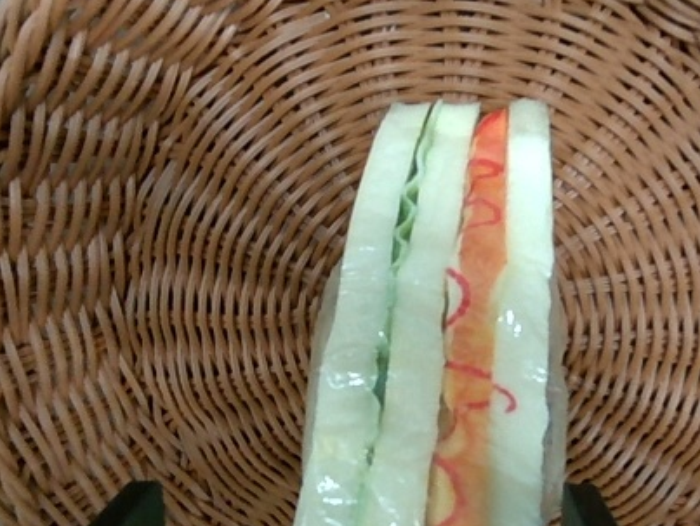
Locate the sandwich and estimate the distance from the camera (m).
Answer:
(431, 410), 0.139 m

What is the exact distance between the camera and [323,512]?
13.1 cm

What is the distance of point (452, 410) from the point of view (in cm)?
13.9

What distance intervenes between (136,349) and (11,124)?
0.086 m

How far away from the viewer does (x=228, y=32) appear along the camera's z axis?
0.211m

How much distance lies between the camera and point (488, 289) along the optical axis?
0.152m

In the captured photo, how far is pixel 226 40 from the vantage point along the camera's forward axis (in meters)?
0.213

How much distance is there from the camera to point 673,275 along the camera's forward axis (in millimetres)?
203

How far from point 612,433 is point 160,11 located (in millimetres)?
191

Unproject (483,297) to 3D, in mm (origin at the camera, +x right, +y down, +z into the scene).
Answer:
(31, 8, 151)

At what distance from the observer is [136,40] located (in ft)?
0.653

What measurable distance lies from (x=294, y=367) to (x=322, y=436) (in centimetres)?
9.0

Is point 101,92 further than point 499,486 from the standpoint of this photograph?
Yes

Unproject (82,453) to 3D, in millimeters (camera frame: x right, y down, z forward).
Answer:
(-87, 63, 229)

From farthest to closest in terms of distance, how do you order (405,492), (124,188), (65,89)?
(124,188)
(65,89)
(405,492)

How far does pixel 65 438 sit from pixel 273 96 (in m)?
0.129

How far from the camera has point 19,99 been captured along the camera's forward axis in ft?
0.628

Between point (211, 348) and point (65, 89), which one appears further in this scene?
point (211, 348)
